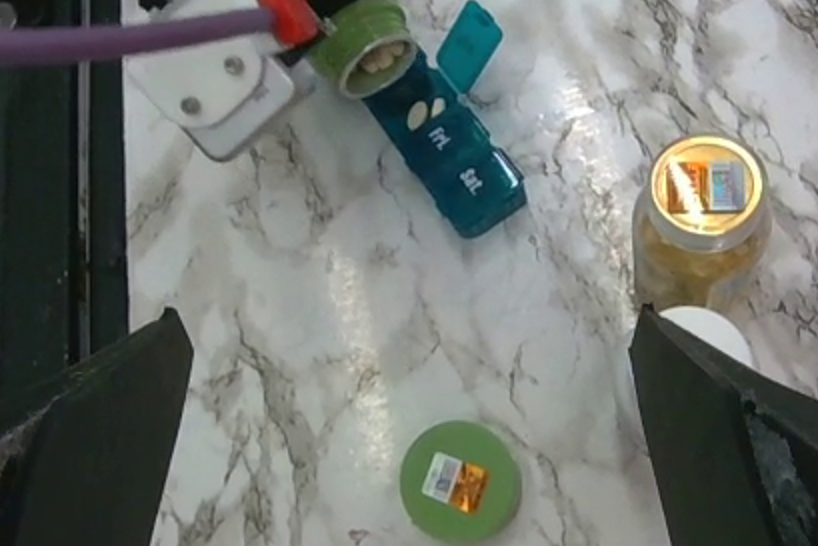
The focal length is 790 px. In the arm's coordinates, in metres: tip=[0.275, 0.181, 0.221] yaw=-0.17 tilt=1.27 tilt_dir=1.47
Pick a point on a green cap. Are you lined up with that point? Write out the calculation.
Green cap: at (459, 479)
Going straight down, the gripper lands at: (526, 466)
Error right in the image ≈ -0.026 m
Error up in the image ≈ -0.007 m
Image right, in the arm's axes = (cos(yaw), sin(yaw)) = (cos(-0.17), sin(-0.17)) = (0.986, -0.169)
Image up, in the arm's axes = (-sin(yaw), cos(yaw)) = (0.169, 0.986)
Move = error right × image right + error up × image up = -0.026 × (0.986, -0.169) + (-0.007) × (0.169, 0.986) = (-0.027, -0.003) m
New position = tip + move = (0.275, 0.181) + (-0.027, -0.003) = (0.248, 0.178) m
Distance to move = √((-0.027)² + (-0.003)²) = 0.027 m
Lined up (within 0.02 m)? 0.027 ≥ 0.02, so no
